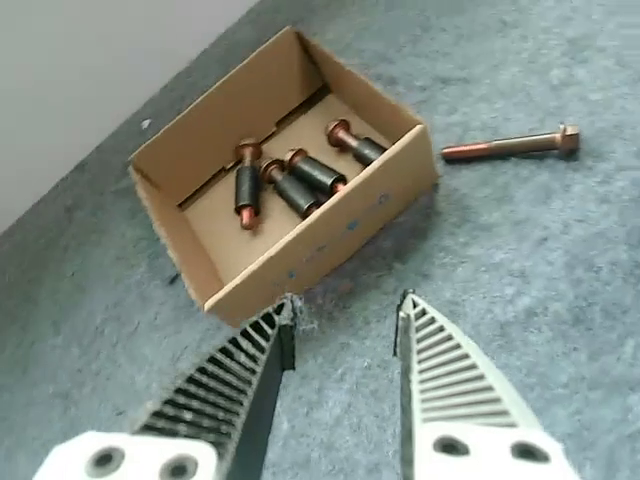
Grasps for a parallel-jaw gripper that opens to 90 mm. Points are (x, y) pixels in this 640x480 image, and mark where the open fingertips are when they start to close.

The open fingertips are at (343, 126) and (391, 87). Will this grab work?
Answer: Yes

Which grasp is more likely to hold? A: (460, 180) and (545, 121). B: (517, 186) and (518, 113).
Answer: B

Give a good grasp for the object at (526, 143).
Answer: [[505, 130], [505, 171]]

